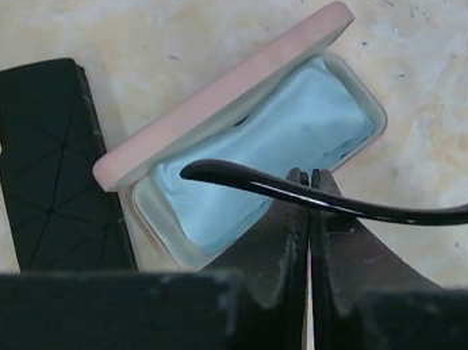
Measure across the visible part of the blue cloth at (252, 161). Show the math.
Actual size ≈ 13.3 cm
Opposite edges: (177, 215), (348, 93)
Size in pixels = √((348 - 177)² + (215 - 93)²) = 210 px
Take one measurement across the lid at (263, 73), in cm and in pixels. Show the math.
Actual size ≈ 15.7 cm
Opposite edges: (100, 183), (352, 14)
Size in pixels = √((352 - 100)² + (183 - 14)²) = 303 px
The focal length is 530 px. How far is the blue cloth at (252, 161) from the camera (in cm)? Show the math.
Distance from the camera = focal length · actual size / size in pixels = 530 · 13.3 / 210 = 33.6 cm
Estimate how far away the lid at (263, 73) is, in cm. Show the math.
Distance from the camera = focal length · actual size / size in pixels = 530 · 15.7 / 303 = 27.5 cm
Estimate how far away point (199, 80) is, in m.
0.357
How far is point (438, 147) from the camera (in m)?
0.358
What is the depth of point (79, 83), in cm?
31.8
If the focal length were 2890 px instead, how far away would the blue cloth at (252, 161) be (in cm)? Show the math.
Distance from the camera = focal length · actual size / size in pixels = 2890 · 13.3 / 210 = 183.0 cm
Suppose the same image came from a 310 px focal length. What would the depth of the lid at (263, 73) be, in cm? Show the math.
Distance from the camera = focal length · actual size / size in pixels = 310 · 15.7 / 303 = 16.1 cm
